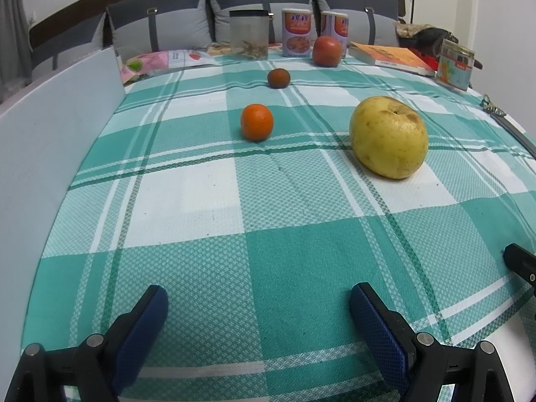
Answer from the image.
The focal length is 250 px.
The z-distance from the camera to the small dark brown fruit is 290 millimetres.
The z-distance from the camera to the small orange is 192 millimetres.
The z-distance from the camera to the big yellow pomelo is 144 millimetres.
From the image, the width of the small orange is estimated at 28 millimetres.
